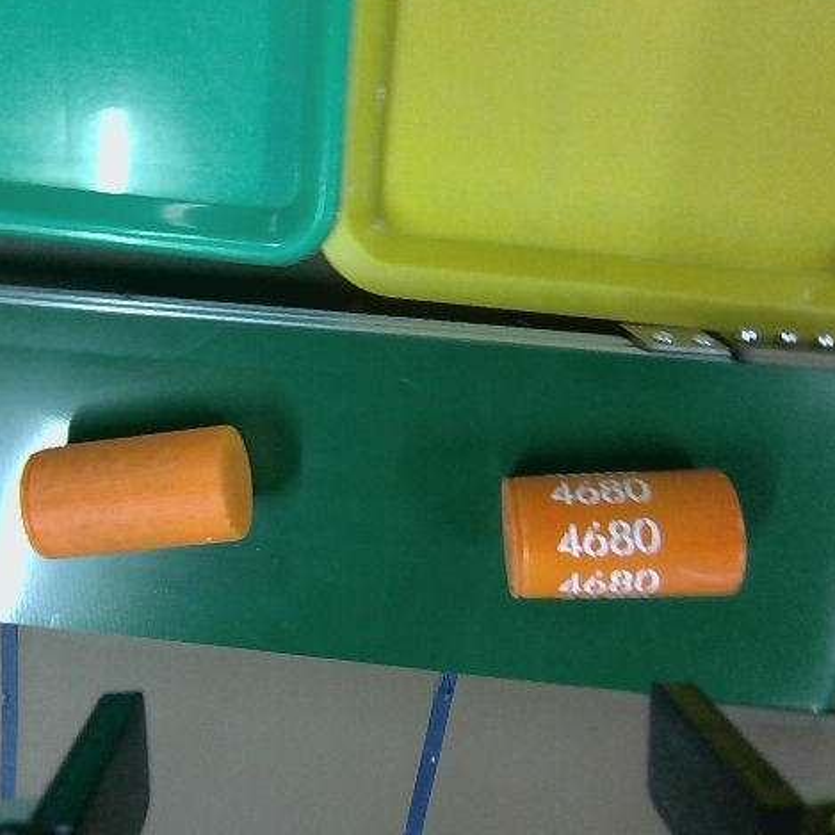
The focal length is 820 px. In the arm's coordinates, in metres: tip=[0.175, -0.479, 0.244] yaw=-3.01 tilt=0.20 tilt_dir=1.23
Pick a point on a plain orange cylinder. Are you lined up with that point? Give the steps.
Plain orange cylinder: pixel (175, 488)
Spot straight below the gripper: (401, 433)
Offset right in the image ≈ -0.085 m
Offset up in the image ≈ -0.012 m
Image right, in the arm's axes = (cos(yaw), sin(yaw)) = (cos(-3.01), sin(-3.01)) = (-0.991, -0.131)
Image up, in the arm's axes = (-sin(yaw), cos(yaw)) = (0.131, -0.991)
Move = offset right * image right + offset up * image up = -0.085 * (-0.991, -0.131) + (-0.012) * (0.131, -0.991) = (0.083, 0.023) m
Goal = tip + move = (0.175, -0.479) + (0.083, 0.023) = (0.258, -0.456) m
Distance to move = sqrt(0.083^2 + 0.023^2) = 0.086 m
Lined up (within 0.02 m)? 0.086 >= 0.02, so no
